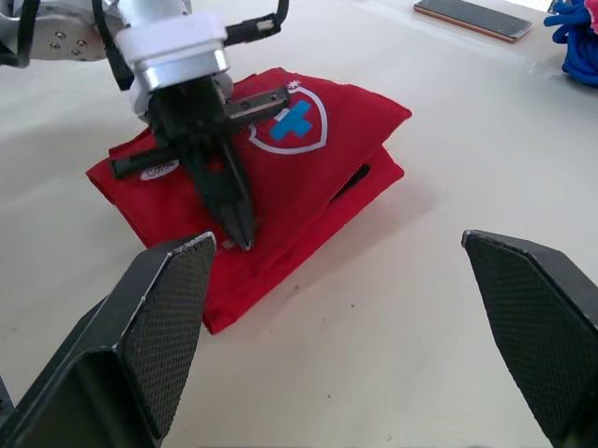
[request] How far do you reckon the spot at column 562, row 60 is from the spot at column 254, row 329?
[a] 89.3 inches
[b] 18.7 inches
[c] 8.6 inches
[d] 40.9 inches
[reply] b
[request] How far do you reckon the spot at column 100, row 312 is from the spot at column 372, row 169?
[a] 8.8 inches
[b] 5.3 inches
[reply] a
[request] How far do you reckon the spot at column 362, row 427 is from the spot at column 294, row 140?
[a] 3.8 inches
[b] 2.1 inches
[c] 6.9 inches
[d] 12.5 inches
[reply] c
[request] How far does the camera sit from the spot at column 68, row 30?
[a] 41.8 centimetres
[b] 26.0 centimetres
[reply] b
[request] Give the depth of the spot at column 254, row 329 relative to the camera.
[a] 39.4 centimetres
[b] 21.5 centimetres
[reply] b
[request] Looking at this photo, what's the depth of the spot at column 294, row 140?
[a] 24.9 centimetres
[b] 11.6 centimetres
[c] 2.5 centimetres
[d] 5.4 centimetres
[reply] a
